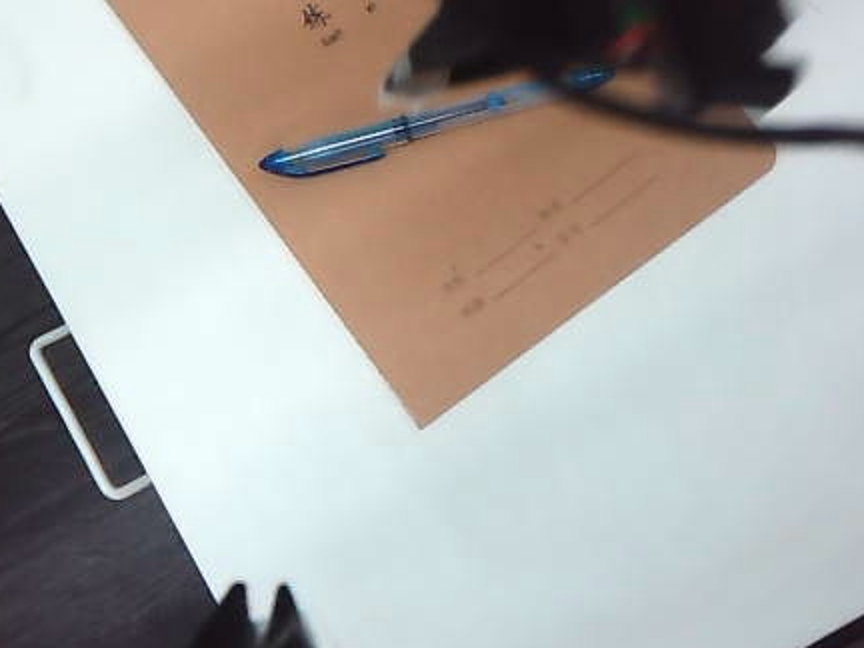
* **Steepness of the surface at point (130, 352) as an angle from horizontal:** 0°
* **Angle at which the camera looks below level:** 83°
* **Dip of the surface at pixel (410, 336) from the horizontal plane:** 1°
